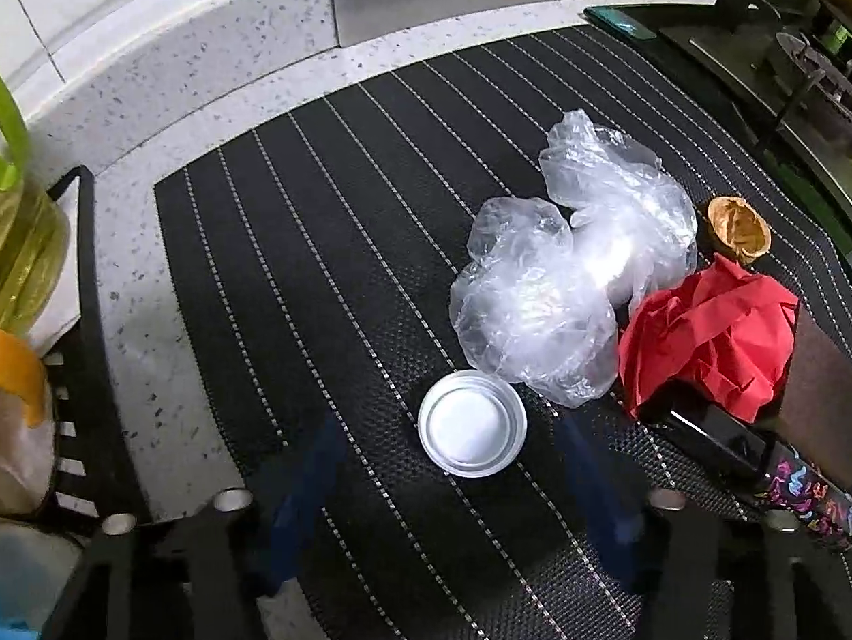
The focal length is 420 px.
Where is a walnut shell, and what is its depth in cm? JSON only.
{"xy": [740, 230], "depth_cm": 15.9}
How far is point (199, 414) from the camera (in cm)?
12.8
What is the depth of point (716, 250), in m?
0.155
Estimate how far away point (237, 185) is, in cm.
16.7
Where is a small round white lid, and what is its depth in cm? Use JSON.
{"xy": [472, 422], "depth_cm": 12.1}
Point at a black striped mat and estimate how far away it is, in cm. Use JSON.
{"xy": [323, 232], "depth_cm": 15.8}
